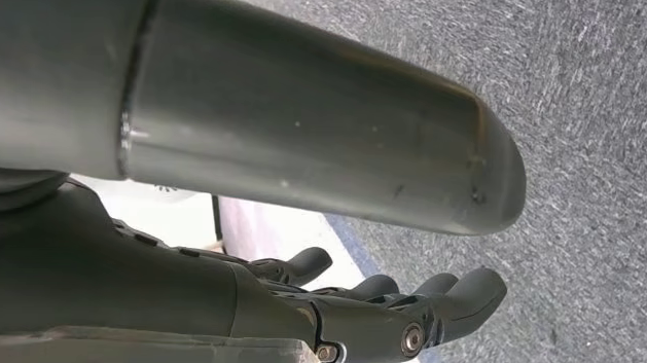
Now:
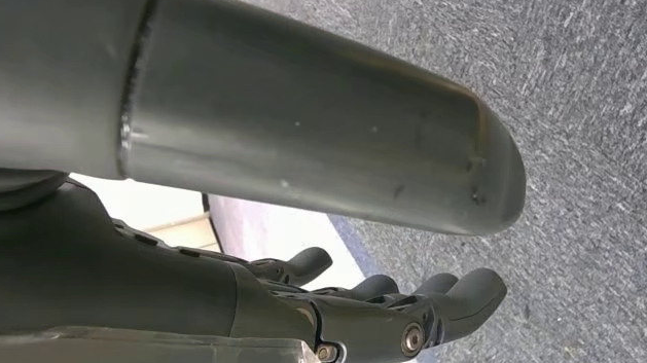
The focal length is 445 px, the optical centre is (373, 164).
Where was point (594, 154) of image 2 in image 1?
[616, 170]
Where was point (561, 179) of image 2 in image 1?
[583, 196]
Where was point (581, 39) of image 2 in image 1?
[597, 53]
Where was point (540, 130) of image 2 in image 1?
[558, 146]
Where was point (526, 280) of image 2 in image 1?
[550, 303]
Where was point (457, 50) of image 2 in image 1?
[468, 70]
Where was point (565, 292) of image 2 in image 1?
[593, 315]
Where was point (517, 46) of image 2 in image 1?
[531, 63]
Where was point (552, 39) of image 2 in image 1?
[567, 54]
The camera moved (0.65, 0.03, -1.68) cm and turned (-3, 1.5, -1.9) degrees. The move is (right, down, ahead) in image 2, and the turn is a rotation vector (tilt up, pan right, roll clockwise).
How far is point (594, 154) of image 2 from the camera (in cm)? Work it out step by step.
In image 1: (616, 170)
Lens distortion: small
Corrected for the turn = (616, 170) rotated by (3, -1.5, 1.9) degrees = (601, 155)
Parallax in x = 601 − 594 = 7 px, too small to triangulate
Depth ≈ 75.5 cm
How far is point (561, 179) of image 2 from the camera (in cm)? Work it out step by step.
In image 1: (583, 196)
Lens distortion: small
Corrected for the turn = (583, 196) rotated by (3, -1.5, 1.9) degrees = (568, 179)
Parallax in x = 568 − 561 = 7 px, too small to triangulate
Depth ≈ 82.7 cm
